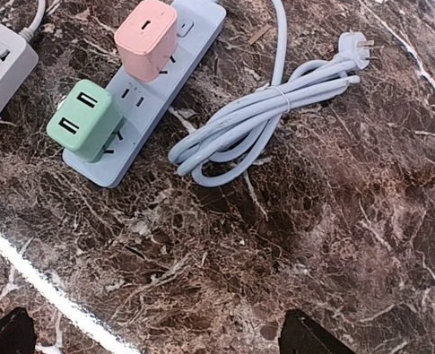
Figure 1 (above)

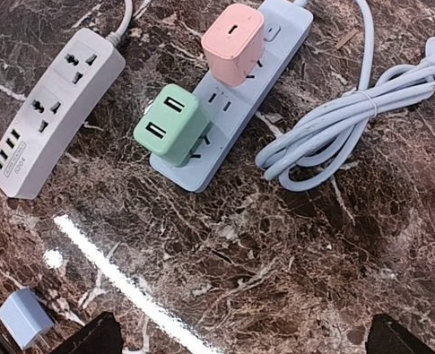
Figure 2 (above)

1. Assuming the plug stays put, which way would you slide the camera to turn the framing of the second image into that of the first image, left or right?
right
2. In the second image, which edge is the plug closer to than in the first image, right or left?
right
